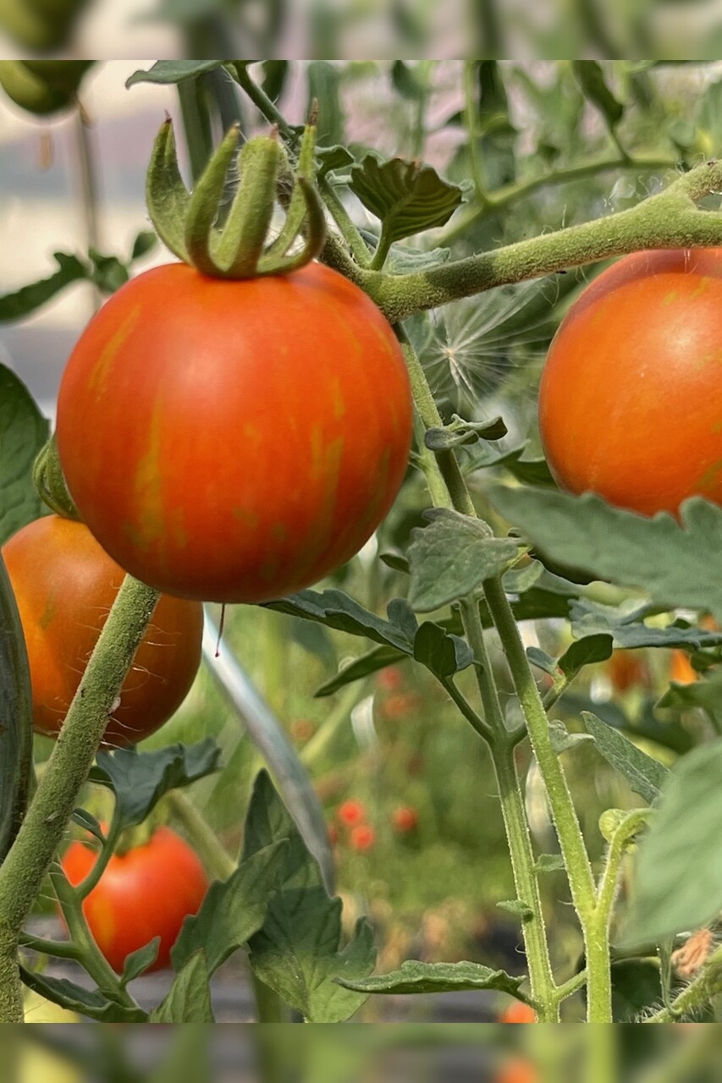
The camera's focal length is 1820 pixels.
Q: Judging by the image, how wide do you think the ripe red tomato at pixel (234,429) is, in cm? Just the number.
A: 5.2
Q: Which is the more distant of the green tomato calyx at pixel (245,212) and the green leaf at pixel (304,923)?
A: green leaf
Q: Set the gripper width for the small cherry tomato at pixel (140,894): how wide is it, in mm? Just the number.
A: 43
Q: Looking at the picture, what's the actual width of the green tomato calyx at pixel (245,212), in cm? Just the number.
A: 2.8
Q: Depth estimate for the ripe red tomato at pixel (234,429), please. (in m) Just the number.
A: 0.276
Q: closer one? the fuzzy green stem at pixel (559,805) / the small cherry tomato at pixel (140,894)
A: fuzzy green stem
